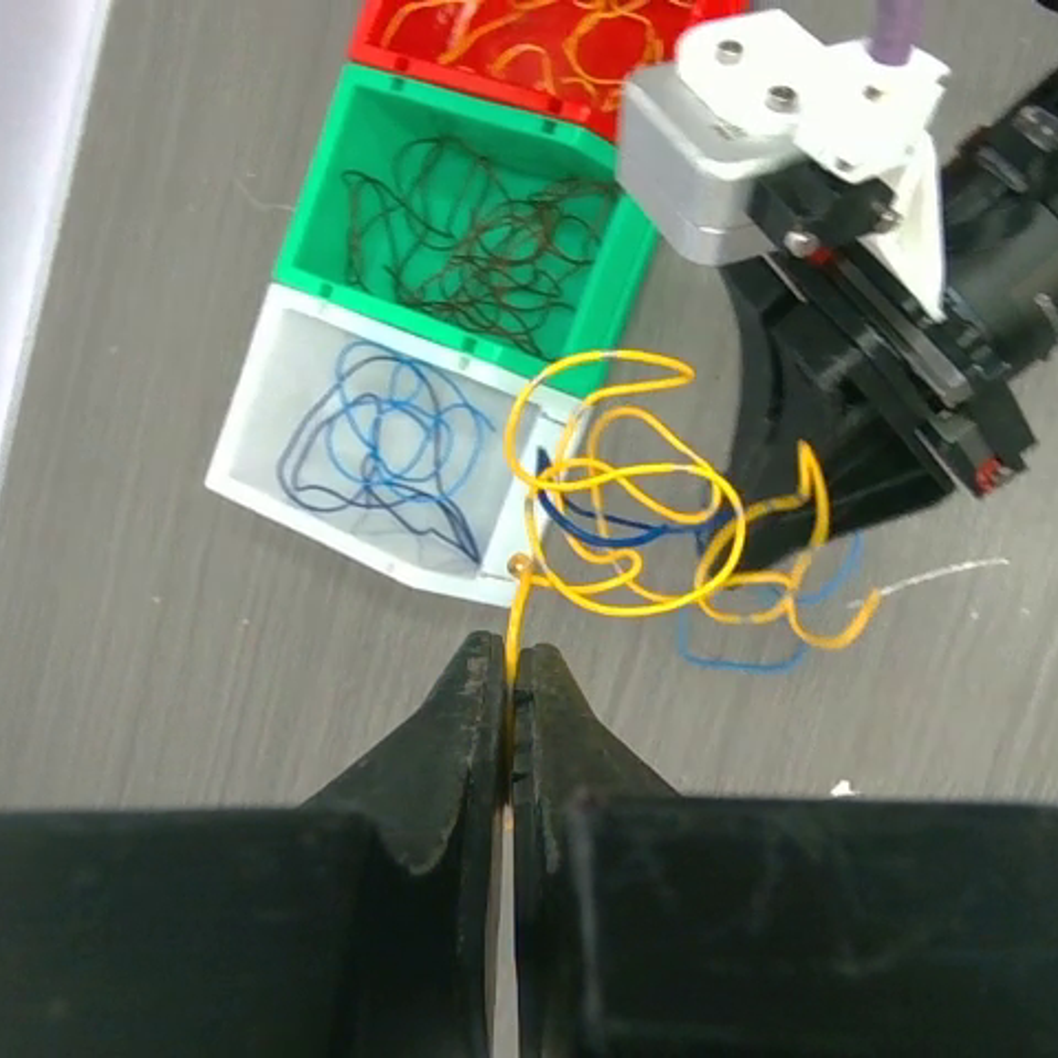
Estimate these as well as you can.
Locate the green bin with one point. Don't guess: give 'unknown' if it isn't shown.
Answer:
x=311, y=241
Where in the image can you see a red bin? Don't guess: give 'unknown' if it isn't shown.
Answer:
x=468, y=89
